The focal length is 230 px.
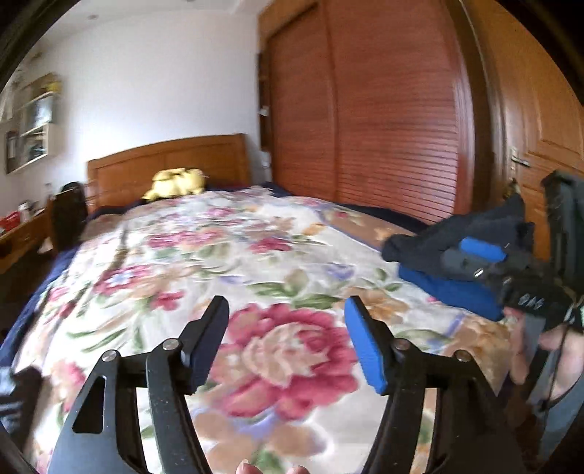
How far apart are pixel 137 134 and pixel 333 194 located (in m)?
1.584

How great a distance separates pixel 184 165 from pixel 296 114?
944 mm

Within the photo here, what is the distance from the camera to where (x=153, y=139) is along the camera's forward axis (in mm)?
1447

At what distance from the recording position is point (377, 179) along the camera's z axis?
0.883m

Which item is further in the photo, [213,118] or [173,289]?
[213,118]

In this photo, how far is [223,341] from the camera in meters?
0.373

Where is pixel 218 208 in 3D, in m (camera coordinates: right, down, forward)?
(-0.389, -0.211, 1.249)

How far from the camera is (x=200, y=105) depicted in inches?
60.66

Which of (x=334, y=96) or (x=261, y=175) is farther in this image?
(x=261, y=175)

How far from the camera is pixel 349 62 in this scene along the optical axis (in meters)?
0.763

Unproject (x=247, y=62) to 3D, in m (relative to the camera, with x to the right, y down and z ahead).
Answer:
(-0.361, -1.703, 1.562)

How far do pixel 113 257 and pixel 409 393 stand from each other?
0.933m

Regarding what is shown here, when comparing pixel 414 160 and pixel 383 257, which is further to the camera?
pixel 414 160

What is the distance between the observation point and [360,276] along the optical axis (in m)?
0.532

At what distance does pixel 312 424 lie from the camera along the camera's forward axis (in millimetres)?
218

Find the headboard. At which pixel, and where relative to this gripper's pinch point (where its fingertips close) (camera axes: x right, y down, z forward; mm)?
[164, 160], offset (-946, -693, 1361)

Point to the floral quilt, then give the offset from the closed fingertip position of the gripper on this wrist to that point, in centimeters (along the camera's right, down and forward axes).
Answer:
(204, 255), offset (-26.1, -0.1, 56.4)

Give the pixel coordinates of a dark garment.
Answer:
(456, 237)

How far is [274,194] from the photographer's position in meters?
1.429

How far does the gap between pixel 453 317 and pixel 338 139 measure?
0.950 meters
